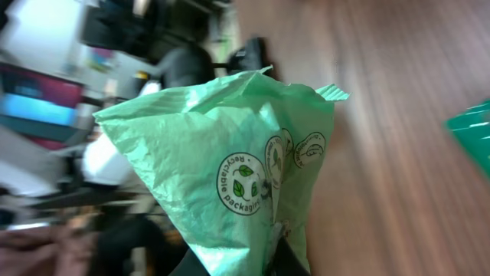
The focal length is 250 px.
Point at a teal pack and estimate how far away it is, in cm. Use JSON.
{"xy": [222, 140], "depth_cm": 6.8}
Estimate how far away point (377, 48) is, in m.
0.266
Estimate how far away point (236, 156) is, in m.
0.068
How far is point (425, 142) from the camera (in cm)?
21.7
